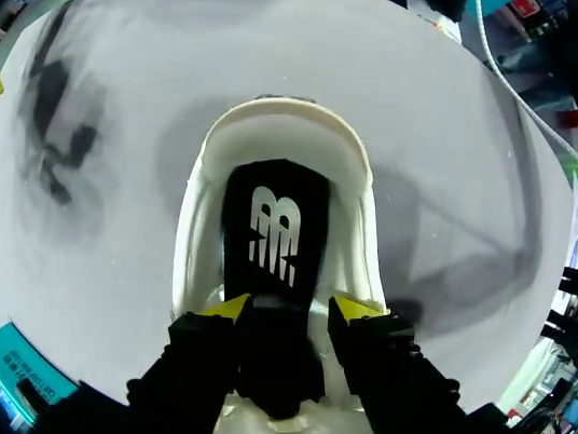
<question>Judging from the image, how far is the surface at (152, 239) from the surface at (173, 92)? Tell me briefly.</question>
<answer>The distance is about 12.2cm.</answer>
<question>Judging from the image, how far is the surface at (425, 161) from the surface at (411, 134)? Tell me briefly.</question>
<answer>The distance is about 2.9cm.</answer>
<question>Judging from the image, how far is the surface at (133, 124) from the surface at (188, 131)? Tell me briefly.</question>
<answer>The distance is about 5.7cm.</answer>
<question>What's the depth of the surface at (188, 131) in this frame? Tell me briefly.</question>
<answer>That's 15.8cm.</answer>
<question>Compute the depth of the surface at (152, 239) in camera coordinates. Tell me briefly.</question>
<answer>16.3cm from the camera.</answer>
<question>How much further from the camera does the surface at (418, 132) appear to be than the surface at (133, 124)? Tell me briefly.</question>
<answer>It's 2.7cm farther away.</answer>
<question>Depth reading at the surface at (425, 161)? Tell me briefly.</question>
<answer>18.1cm or so.</answer>
